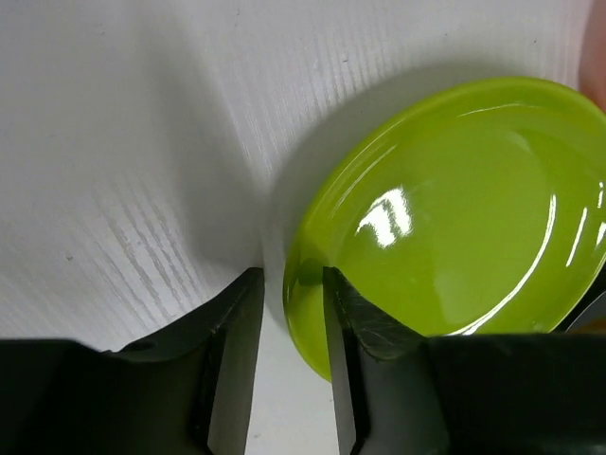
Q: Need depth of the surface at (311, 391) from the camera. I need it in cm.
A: About 19.0 cm
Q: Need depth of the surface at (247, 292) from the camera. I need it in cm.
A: About 11.2 cm
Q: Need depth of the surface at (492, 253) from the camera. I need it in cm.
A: About 16.7 cm
